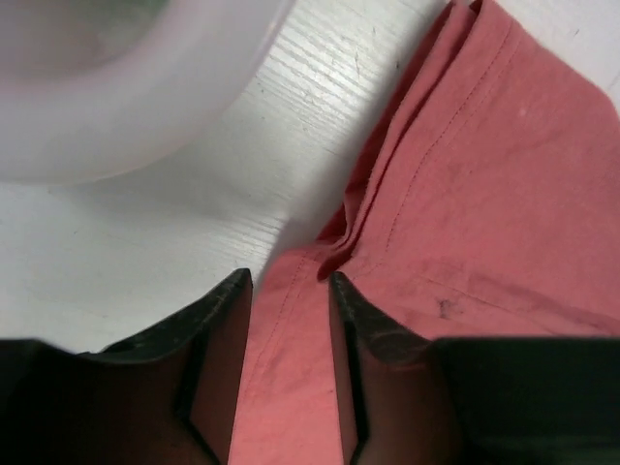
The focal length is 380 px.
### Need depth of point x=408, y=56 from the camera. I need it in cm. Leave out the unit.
16

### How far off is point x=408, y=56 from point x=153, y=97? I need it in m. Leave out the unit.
0.11

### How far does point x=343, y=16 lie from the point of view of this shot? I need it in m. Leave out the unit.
0.15

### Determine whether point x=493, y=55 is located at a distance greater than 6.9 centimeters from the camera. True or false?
true

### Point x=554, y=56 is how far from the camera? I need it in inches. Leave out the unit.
7

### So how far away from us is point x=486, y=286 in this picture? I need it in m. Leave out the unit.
0.22

